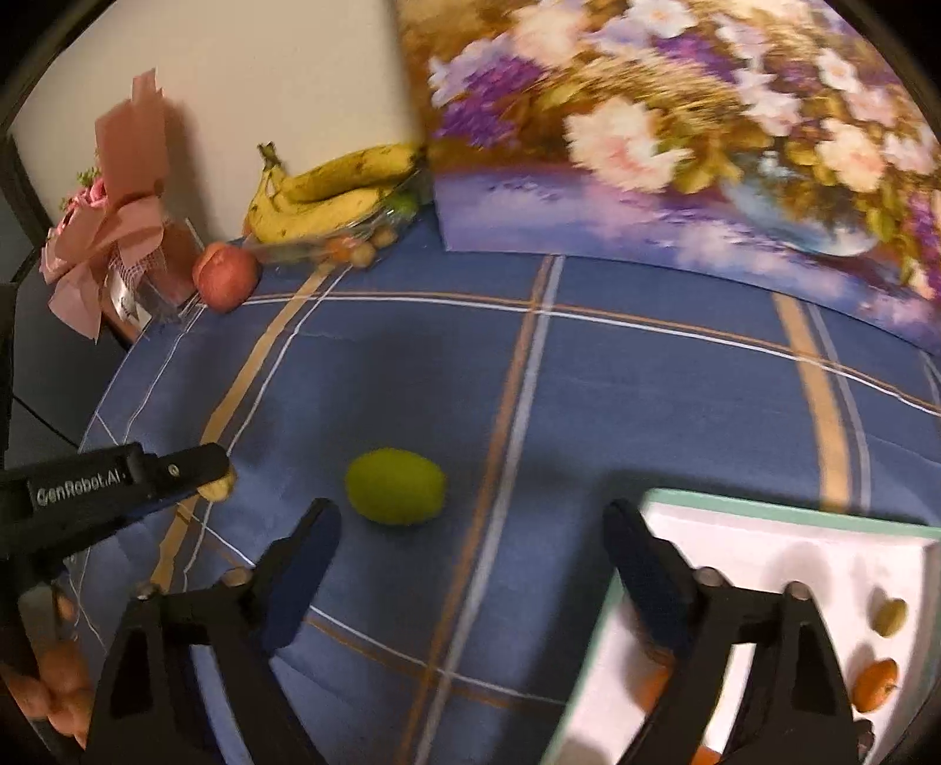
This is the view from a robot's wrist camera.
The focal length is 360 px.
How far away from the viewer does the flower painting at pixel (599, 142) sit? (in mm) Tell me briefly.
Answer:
It's roughly 191 millimeters from the lens.
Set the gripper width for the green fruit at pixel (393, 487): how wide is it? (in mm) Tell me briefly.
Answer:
Just about 50 millimeters.
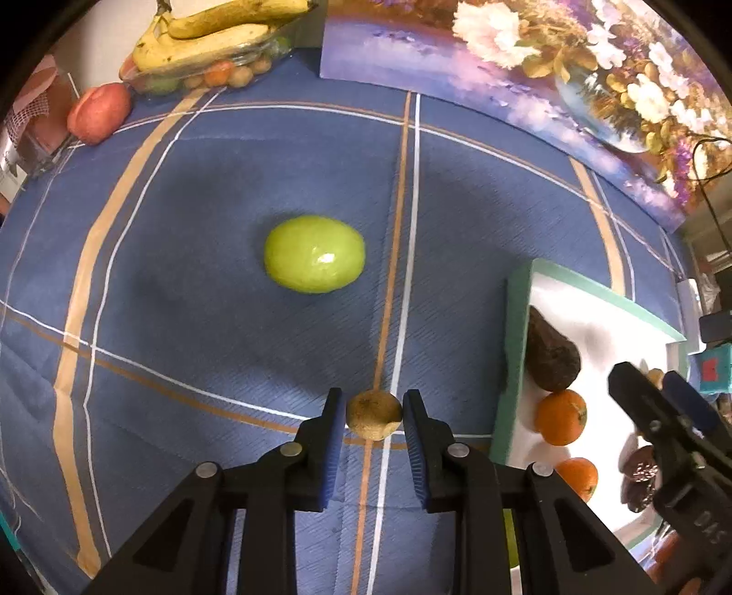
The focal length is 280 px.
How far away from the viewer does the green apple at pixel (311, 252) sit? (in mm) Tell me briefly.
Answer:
It's roughly 123 millimeters from the lens.
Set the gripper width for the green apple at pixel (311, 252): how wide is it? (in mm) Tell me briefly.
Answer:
Just about 48 millimeters.
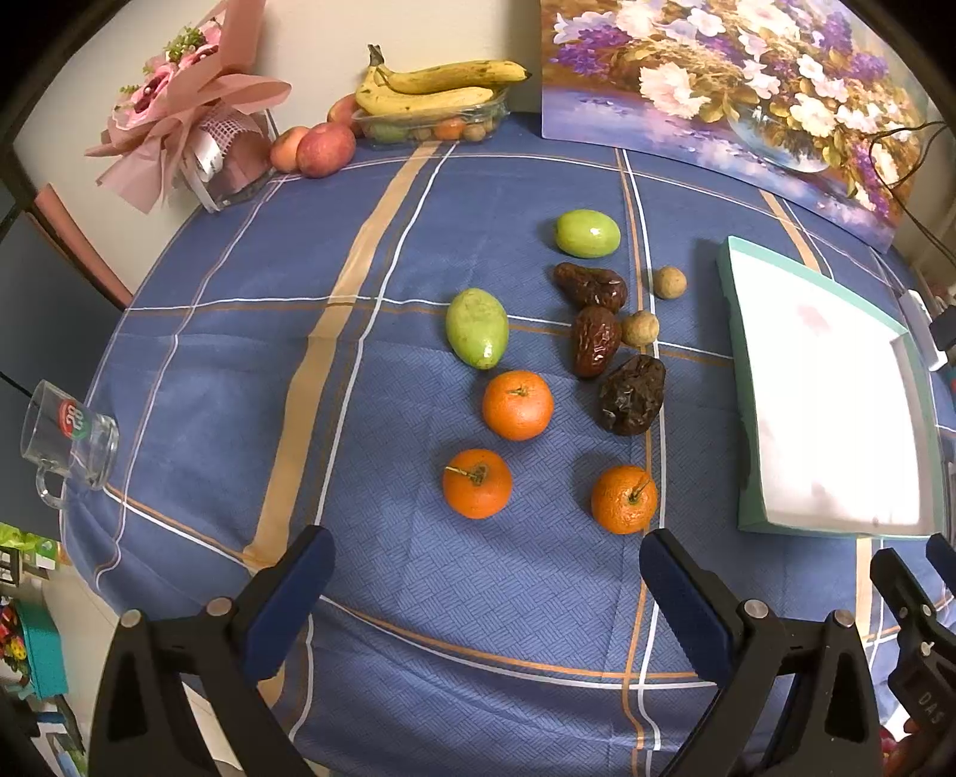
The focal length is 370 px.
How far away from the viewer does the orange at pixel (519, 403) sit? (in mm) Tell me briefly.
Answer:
It's roughly 187 millimeters from the lens.
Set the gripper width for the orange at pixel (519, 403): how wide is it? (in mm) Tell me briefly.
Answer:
Just about 38 millimeters.
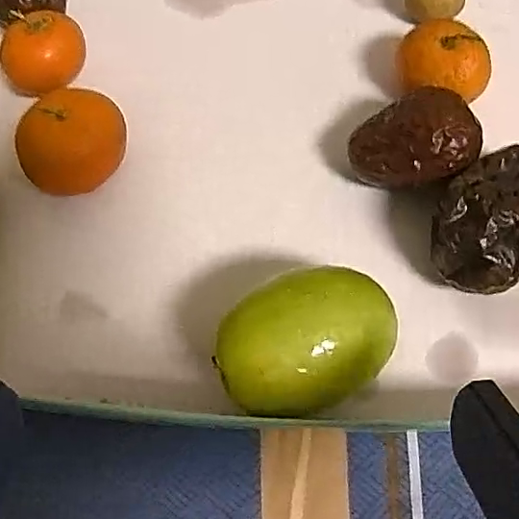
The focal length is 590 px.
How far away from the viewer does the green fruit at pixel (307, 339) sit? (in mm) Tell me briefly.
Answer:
It's roughly 143 millimeters from the lens.
